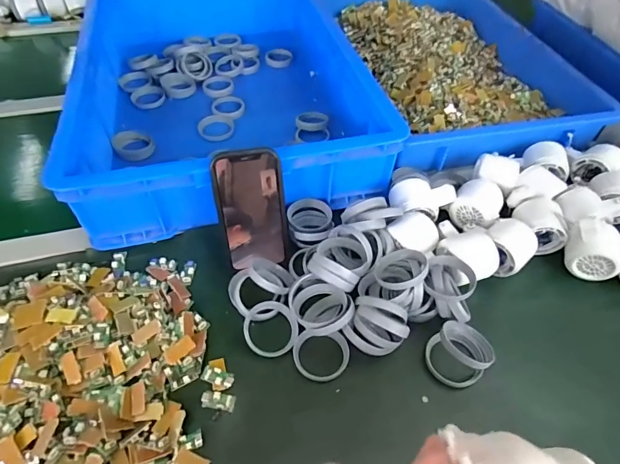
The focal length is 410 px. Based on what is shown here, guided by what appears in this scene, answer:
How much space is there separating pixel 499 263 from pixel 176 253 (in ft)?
1.316

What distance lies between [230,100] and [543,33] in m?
0.753

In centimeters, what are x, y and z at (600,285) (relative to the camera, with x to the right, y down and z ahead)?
(37.6, 6.9, 52.5)

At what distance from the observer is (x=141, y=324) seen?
0.440 metres

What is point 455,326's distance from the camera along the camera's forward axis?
44.6cm

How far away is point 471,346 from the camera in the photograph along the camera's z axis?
17.35 inches

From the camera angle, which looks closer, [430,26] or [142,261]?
[142,261]

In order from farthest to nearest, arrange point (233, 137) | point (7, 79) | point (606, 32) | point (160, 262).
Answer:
point (7, 79), point (606, 32), point (233, 137), point (160, 262)

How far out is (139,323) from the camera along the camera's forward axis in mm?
439

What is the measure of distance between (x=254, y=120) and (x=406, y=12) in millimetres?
431

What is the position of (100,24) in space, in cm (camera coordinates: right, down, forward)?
(-40.0, -39.7, 77.6)

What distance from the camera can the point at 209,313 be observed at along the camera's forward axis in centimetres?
46.5

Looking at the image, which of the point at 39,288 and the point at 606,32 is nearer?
the point at 39,288

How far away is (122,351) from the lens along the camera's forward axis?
1.385ft

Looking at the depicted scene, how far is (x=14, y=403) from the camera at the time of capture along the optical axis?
1.263ft

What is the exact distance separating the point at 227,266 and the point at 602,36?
815mm

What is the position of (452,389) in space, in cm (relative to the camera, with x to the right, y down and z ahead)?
(14.9, 16.5, 42.7)

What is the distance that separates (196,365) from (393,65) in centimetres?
64.0

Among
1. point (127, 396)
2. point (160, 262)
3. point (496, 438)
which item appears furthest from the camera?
point (160, 262)

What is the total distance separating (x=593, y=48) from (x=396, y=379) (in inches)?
31.00

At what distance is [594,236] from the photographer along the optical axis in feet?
1.551

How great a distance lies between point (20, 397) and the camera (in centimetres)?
38.8

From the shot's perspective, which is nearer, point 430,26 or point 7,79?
point 430,26
